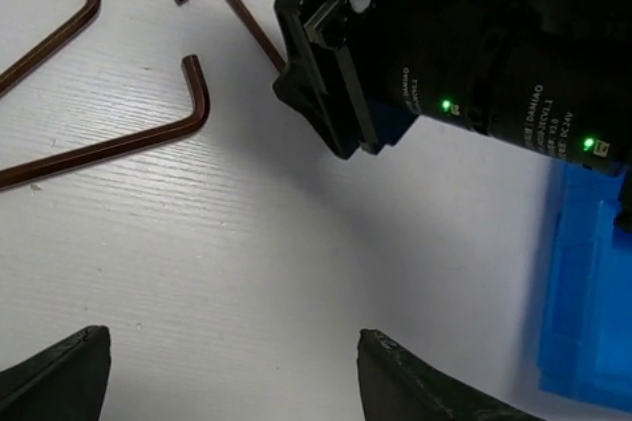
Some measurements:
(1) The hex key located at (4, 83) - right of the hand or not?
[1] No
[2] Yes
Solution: 1
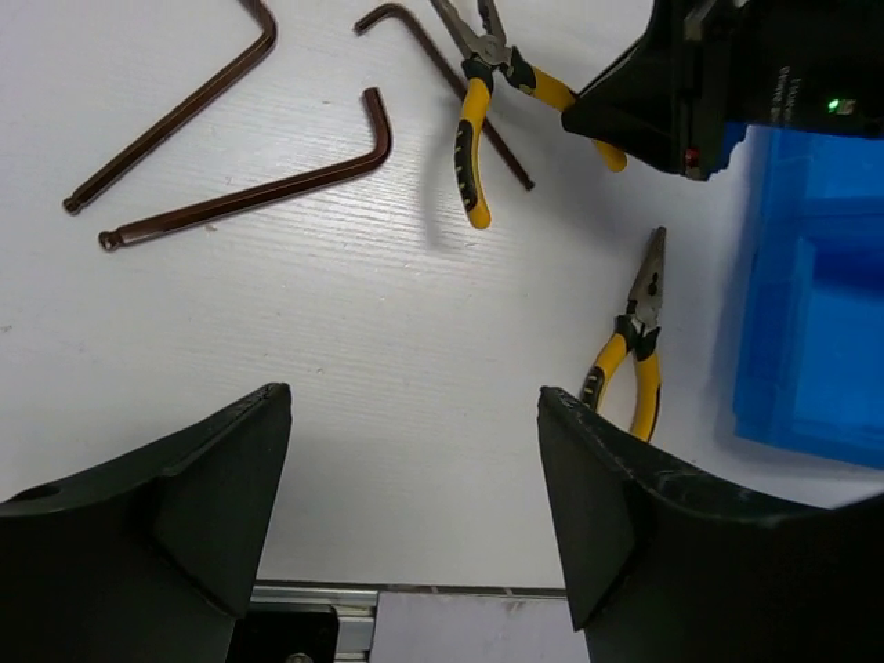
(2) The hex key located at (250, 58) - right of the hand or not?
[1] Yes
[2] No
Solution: 2
